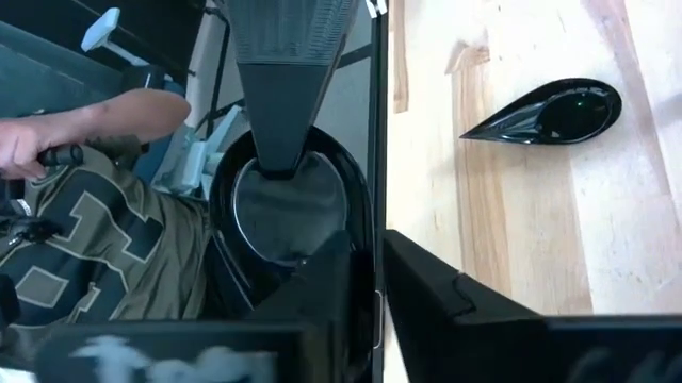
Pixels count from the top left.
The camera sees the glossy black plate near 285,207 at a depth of 13.3 centimetres.
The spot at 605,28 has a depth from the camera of 24.0 centimetres.
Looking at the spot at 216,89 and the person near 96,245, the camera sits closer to the person near 96,245.
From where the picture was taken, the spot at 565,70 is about 24.8 centimetres away.
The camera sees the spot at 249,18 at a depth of 9.4 centimetres.
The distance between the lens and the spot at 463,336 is 6.0 centimetres.
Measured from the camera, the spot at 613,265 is 20.2 centimetres away.
